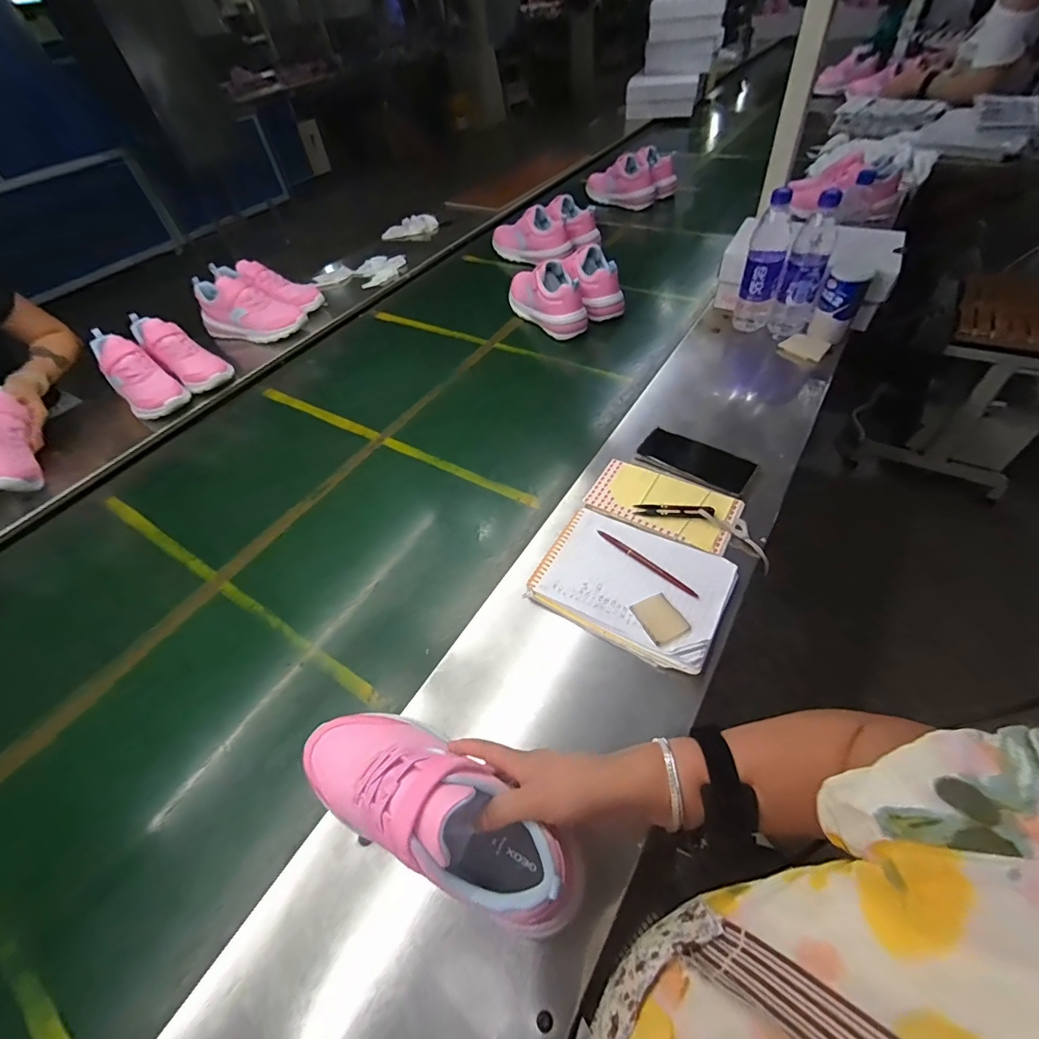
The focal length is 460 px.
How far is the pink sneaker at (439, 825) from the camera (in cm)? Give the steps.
Edge pixels: (309, 736), (580, 899)
Real size across the view ≈ 25.5 cm
Apparent size = √((580 − 309)² + (899 − 736)²) = 316 px
Depth = focal length × real size ÷ apparent size = 460 × 25.5 ÷ 316 = 37.1 cm
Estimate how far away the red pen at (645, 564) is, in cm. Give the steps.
Edge pixels: (598, 530), (698, 598)
Real size across the view ≈ 15.1 cm
Apparent size = √((698 − 598)² + (598 − 530)²) = 121 px
Depth = focal length × real size ÷ apparent size = 460 × 15.1 ÷ 121 = 57.4 cm
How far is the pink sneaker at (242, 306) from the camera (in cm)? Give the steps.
Edge pixels: (197, 302), (307, 316)
Real size across the view ≈ 25.0 cm
Apparent size = √((307 − 197)² + (316 − 302)²) = 111 px
Depth = focal length × real size ÷ apparent size = 460 × 25.0 ÷ 111 = 103.6 cm
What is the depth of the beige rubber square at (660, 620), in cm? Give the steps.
Edge pixels: (646, 598), (675, 641)
Real size across the view ≈ 5.9 cm
Apparent size = √((675 − 646)² + (641 − 598)²) = 52 px
Depth = focal length × real size ÷ apparent size = 460 × 5.9 ÷ 52 = 52.2 cm
